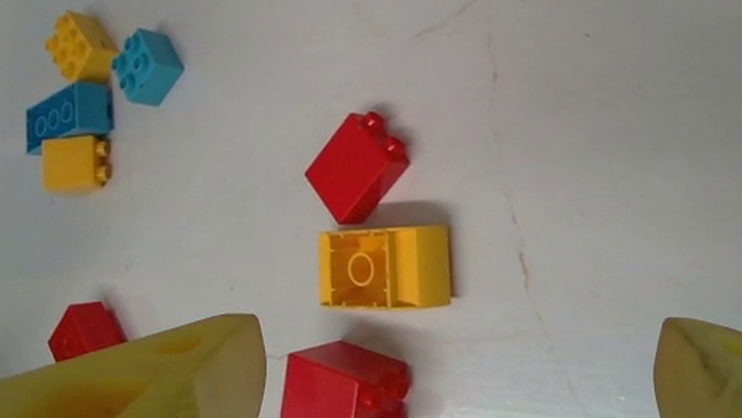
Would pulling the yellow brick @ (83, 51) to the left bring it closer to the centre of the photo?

No

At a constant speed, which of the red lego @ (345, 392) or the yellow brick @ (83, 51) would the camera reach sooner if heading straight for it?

The red lego

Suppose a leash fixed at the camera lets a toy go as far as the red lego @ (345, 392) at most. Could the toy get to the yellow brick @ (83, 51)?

No

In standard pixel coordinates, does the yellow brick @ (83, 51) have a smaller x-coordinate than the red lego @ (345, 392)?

Yes

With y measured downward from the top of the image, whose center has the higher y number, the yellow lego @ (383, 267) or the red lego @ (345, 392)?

The red lego

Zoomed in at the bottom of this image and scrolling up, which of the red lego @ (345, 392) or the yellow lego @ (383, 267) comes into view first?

The red lego

